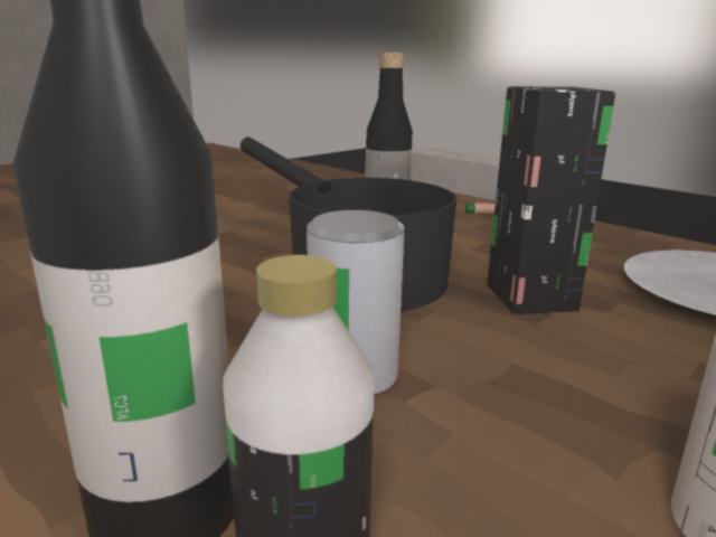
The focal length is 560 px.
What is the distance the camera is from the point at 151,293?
0.220 metres

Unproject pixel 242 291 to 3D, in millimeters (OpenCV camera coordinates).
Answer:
(-118, 23, 575)

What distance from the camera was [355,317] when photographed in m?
0.370

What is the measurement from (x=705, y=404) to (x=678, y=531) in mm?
75

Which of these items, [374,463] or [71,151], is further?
[374,463]

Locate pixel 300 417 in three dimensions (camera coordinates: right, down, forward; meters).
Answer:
(-0.021, 0.053, 0.200)

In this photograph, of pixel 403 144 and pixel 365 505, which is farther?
pixel 403 144

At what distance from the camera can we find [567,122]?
47.1 centimetres

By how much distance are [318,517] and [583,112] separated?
396 mm

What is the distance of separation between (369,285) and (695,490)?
0.205 metres

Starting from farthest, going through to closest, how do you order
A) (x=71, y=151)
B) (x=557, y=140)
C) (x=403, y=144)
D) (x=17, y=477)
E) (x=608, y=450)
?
(x=403, y=144), (x=557, y=140), (x=608, y=450), (x=17, y=477), (x=71, y=151)

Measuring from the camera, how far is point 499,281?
56.0 cm

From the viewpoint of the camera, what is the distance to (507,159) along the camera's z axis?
0.530 metres

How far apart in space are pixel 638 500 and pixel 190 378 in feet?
0.817

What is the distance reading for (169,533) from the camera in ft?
0.854

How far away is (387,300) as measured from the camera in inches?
14.74

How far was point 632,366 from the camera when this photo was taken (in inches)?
17.49

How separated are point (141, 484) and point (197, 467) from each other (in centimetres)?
2.4

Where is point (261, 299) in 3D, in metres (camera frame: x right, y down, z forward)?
(-0.036, 0.011, 0.208)

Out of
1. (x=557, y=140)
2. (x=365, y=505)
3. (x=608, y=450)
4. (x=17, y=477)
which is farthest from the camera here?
(x=557, y=140)

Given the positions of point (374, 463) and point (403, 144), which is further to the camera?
point (403, 144)

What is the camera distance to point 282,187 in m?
1.029

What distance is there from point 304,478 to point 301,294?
0.228 ft
